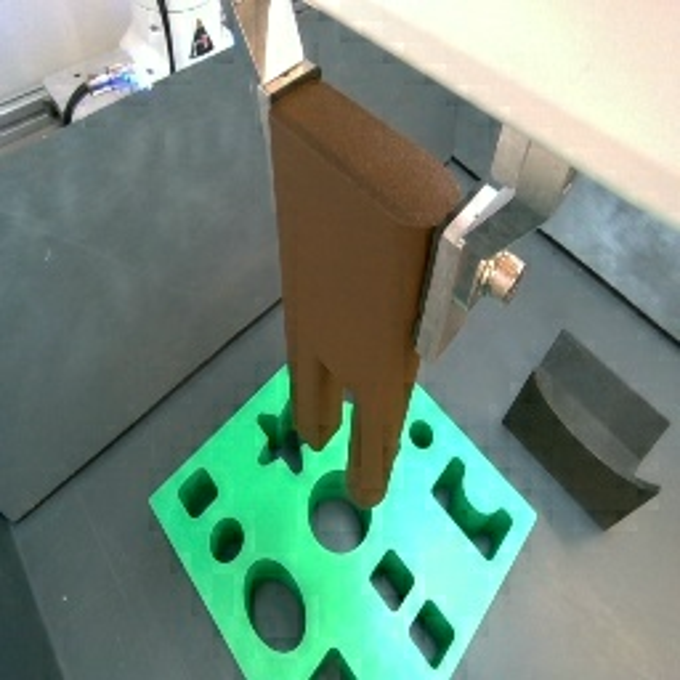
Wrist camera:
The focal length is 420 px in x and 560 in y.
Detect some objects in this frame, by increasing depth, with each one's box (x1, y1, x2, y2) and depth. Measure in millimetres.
1. green shape sorter board: [151, 369, 537, 680], 321 mm
2. black curved block: [505, 332, 669, 529], 441 mm

